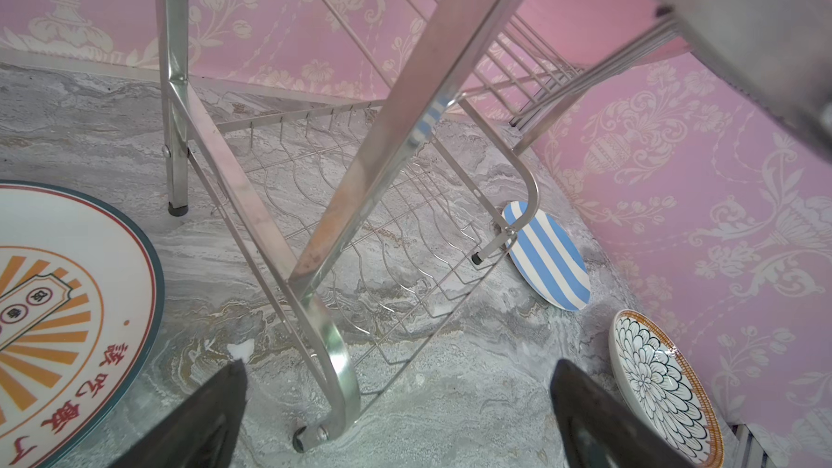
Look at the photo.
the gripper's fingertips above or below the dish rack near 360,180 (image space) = Below.
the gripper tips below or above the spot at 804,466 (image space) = Above.
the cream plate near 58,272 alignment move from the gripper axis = Left by 26 centimeters / down by 6 centimeters.
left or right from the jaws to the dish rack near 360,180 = Left.
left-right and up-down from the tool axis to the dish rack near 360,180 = Left by 1 centimeter / up by 5 centimeters.
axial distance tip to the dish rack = 3 centimeters.
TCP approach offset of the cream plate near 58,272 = 12 centimeters.
